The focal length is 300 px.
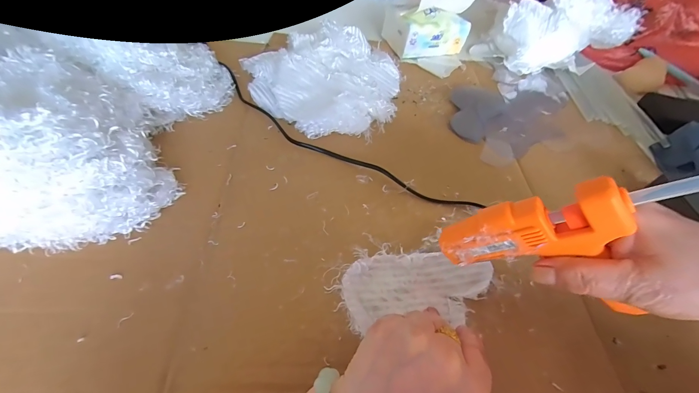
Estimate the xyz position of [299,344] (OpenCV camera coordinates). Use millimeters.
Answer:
(-39, 115, 233)

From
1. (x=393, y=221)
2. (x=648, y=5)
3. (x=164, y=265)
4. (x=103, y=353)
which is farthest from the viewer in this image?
(x=648, y=5)

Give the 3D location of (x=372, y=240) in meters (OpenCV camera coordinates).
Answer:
(0.022, 0.043, 0.294)

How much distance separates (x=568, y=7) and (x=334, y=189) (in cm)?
53.2

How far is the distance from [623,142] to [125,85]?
2.080 ft

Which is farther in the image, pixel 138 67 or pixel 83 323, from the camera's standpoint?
pixel 138 67

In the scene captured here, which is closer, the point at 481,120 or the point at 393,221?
the point at 393,221

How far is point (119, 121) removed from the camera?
11.66 inches

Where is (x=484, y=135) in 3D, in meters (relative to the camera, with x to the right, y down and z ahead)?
(0.179, -0.081, 0.400)

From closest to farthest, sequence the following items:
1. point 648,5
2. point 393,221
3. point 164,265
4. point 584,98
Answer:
point 164,265 → point 393,221 → point 584,98 → point 648,5

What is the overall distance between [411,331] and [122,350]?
0.213 m

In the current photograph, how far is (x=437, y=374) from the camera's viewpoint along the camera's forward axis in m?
0.161

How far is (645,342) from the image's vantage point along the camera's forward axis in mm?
257

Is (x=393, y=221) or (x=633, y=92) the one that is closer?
(x=393, y=221)

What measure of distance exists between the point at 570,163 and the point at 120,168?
19.81 inches

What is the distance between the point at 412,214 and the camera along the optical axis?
1.048 feet

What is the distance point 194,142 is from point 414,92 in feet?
1.028

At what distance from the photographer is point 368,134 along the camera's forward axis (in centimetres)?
38.4

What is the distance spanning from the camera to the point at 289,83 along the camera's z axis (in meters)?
0.392

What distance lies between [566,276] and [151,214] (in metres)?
0.337

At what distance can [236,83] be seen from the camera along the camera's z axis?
424mm

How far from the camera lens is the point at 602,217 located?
0.540ft

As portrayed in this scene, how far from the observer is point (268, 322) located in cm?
24.0
